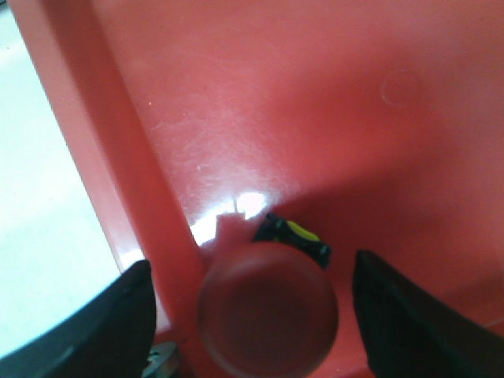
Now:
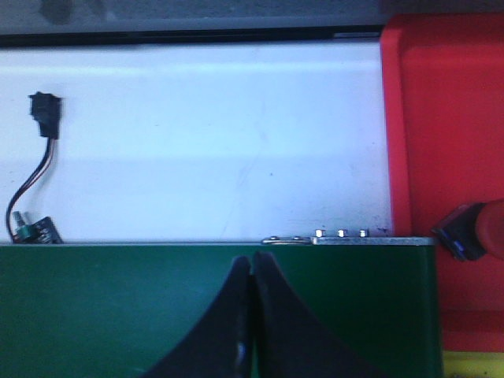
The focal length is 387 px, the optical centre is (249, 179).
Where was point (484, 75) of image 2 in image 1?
out of view
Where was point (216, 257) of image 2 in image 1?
out of view
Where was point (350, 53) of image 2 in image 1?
[10, 40]
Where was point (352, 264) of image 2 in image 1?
out of view
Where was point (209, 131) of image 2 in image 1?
out of view
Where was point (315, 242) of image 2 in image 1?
out of view
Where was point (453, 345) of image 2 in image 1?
out of view
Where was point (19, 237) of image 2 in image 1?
out of view
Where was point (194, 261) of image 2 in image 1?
out of view
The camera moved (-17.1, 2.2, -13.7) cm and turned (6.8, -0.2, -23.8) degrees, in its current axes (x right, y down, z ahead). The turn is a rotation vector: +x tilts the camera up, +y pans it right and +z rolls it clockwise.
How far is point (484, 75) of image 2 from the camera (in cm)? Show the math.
In image 1: out of view, so can't triangulate
Depth ≈ 32.7 cm
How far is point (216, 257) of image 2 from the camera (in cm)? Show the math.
In image 1: out of view, so can't triangulate
Depth ≈ 25.2 cm
